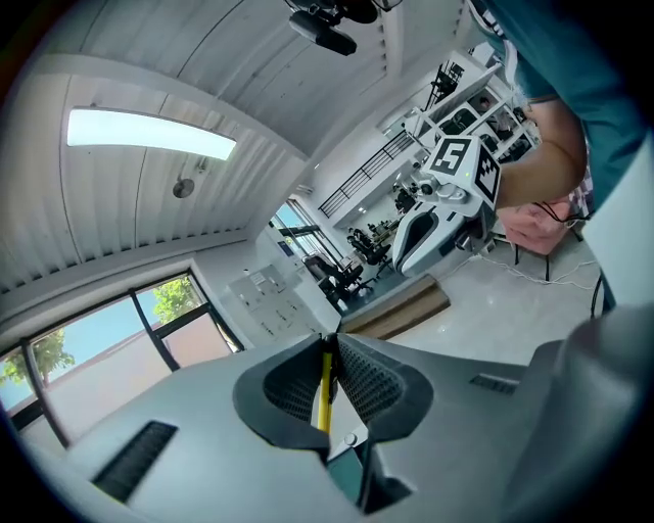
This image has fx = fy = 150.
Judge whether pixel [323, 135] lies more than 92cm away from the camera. Yes.
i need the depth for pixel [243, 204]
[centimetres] About 256.4cm.
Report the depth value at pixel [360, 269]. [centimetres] About 372.7cm.
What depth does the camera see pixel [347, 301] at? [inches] About 155.8in.
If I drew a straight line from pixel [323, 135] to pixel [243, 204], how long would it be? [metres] About 1.862m.
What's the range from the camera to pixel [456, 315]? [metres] About 1.498m.
